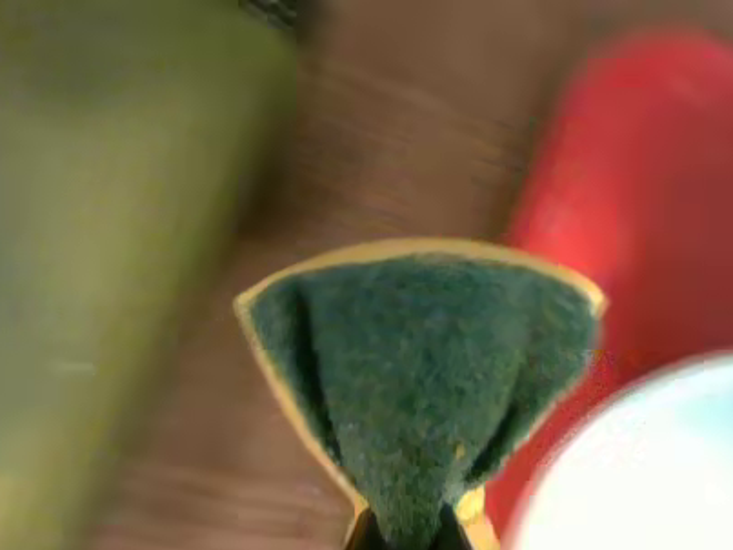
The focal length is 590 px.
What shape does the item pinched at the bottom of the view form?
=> A fan shape
Give me the side offset to the green-and-yellow sponge at <422, 365>, measured from the fingertips.
=> Relative to the jaws, the side-to-side position of the green-and-yellow sponge at <422, 365> is 0.2 centimetres right.
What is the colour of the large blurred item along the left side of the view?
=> The large blurred item on the left is olive green.
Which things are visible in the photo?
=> Sponge, dark gripper tips, red object, white object, green object, brown surface
remaining TCP advance to the green-and-yellow sponge at <422, 365>?
=> The gripper's remaining advance to be level with the green-and-yellow sponge at <422, 365> is 0.6 centimetres.
